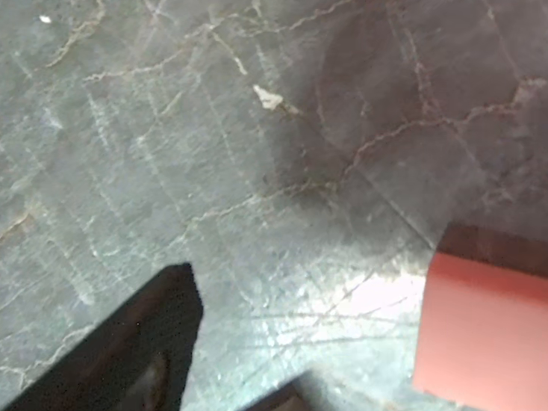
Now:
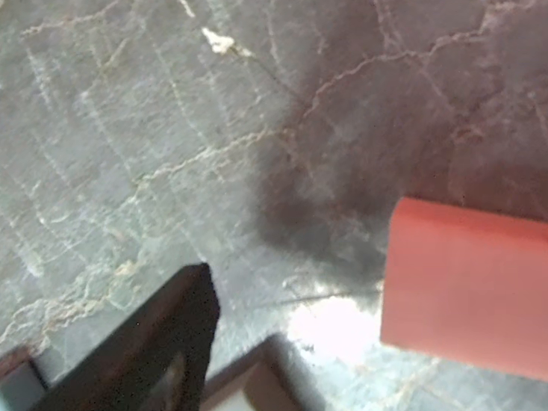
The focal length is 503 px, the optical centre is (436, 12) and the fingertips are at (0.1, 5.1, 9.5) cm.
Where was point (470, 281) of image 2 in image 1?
[496, 333]
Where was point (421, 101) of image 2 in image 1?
[455, 164]
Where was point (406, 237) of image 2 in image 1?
[438, 288]
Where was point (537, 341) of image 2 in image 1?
out of view
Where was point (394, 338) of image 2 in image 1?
[422, 381]
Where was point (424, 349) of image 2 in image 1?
[450, 393]
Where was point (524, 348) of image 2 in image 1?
[544, 400]
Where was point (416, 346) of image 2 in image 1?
[442, 390]
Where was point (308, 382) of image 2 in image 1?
out of view
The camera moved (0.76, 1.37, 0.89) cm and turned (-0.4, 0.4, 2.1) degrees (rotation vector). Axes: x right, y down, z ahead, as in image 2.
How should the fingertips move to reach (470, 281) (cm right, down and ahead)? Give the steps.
Same point in image 1: (496, 333)
Lens distortion: small, but non-square pixels can throw off triangulation
Depth ~ 9.5 cm
Right of the camera ~ 0.6 cm
Down from the camera ~ 4.7 cm
From the fingertips = (right, down, depth) - fingertips = (0.6, 4.7, 9.5) - (0.1, 5.1, 9.5) = (0.5, -0.4, 0.0) cm
Between the fingers? yes
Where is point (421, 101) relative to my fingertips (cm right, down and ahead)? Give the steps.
Same point in image 1: (455, 164)
Lens distortion: small
With the camera's turn undone = (455, 164) rotated by (0.4, -0.4, -2.1) degrees = (457, 159)
Parallax in y = 159 - 101 = 58 px
Pixels from centre = 159 - 12 = 147 px
Depth = (focal length * move down - pixels from centre * move ahead) / parallax = (503 * 1.37 - 147 * 0.89) / 58 = (689.11 - 130.83) / 58 = 558.28 / 58 = 9.6 cm
Right of the camera = (x - centre x) * depth / focal length = (421 - 436) * 9.6 / 503 = -0.3 cm
Down from the camera = (y - centre y) * depth / focal length = (101 - 12) * 9.6 / 503 = 1.7 cm
From the fingertips = (right, down, depth) - fingertips = (-0.3, 1.7, 9.6) - (0.1, 5.1, 9.5) = (-0.4, -3.4, 0.1) cm
Between the fingers? no
